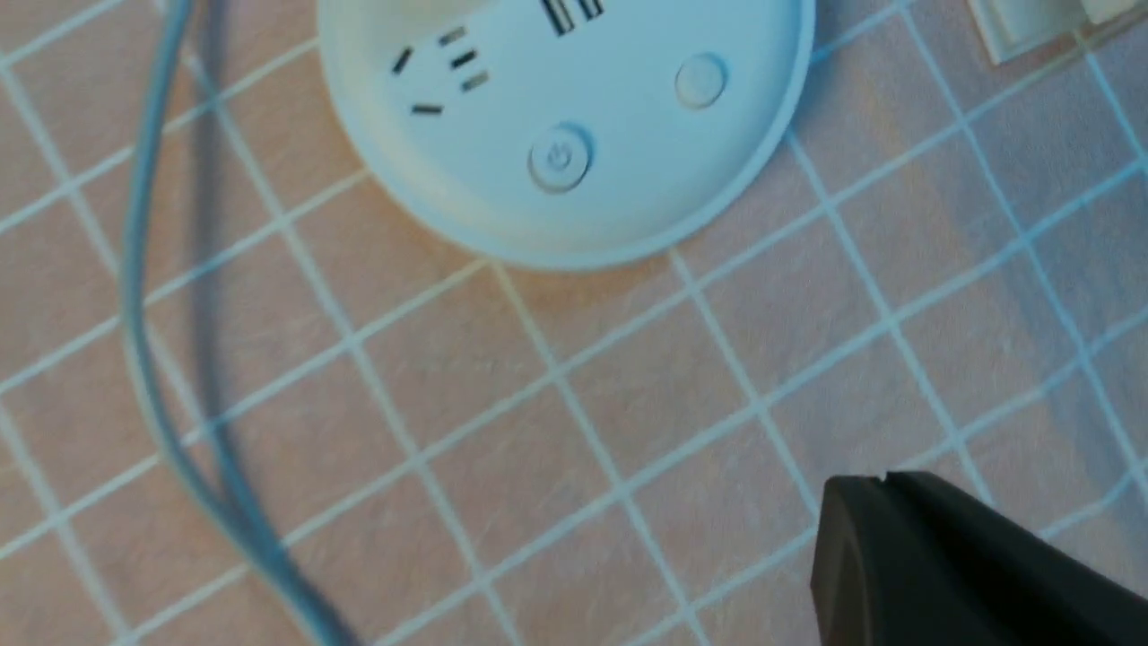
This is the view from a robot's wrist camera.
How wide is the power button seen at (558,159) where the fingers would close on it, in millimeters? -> about 16 millimeters
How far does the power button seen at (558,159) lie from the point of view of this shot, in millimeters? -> about 210 millimeters
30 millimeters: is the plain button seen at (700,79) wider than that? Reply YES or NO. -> NO
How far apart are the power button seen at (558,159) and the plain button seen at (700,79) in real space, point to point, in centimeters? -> about 4 centimeters
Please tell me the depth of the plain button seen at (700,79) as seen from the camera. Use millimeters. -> about 213 millimeters
